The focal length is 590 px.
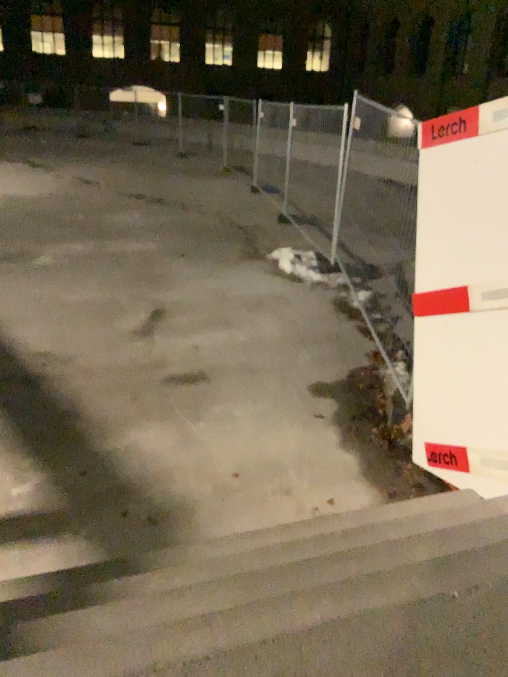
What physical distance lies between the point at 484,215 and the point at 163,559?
2.34 meters

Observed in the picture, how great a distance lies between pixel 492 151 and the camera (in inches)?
118

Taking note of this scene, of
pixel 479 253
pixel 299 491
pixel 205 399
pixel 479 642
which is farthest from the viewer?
pixel 205 399

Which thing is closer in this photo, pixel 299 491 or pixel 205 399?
pixel 299 491

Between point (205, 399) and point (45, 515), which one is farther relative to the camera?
point (205, 399)

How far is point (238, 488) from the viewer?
353cm

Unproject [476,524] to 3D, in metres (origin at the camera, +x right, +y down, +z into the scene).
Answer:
(0.91, 0.76, 2.45)

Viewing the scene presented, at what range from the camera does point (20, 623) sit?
6.78 feet

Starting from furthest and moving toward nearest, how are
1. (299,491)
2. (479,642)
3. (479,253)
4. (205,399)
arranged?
(205,399), (299,491), (479,253), (479,642)

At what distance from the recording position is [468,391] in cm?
337

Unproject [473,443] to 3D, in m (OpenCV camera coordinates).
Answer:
(1.24, 0.60, 3.36)

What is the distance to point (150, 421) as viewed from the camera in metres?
4.13

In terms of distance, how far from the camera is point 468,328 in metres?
3.34

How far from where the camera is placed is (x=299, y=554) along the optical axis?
97.3 inches

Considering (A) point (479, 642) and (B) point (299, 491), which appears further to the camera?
(B) point (299, 491)

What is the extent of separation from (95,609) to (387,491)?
1.95 m

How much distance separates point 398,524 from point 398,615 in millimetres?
919

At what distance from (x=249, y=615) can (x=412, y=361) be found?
2.30 meters

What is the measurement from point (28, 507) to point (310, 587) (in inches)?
73.7

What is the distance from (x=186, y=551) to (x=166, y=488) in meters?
0.84

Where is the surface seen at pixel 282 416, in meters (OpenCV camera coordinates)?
(0.21, 0.56, 4.30)

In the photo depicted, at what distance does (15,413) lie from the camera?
4.07 meters

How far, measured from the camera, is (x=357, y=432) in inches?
162
